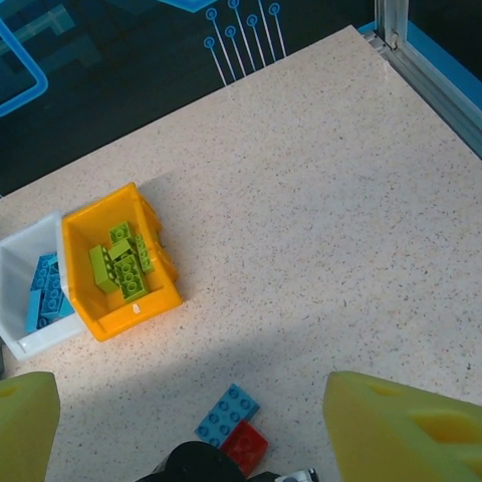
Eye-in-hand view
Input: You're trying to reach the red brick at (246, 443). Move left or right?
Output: Right.
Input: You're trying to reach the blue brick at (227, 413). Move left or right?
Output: Right.
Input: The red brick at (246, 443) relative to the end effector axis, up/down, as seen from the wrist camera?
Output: 262 mm down.
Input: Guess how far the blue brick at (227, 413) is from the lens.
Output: 394 mm.
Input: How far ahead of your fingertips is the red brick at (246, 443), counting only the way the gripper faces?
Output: 183 mm.
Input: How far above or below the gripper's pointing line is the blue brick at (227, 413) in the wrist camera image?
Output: 254 mm down.
